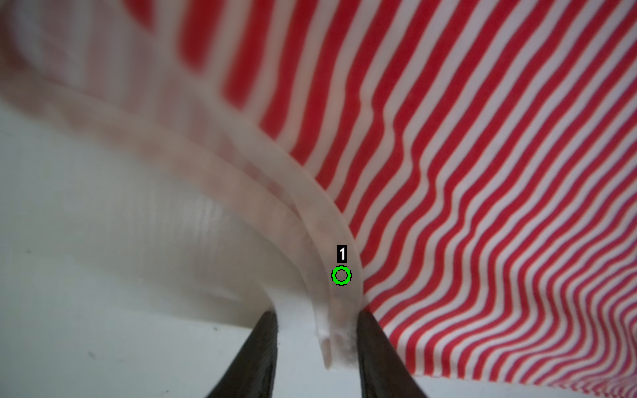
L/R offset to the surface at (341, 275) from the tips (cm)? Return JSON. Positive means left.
{"left_cm": -1.0}
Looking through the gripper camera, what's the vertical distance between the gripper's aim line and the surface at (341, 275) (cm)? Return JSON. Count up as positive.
{"up_cm": 2.5}
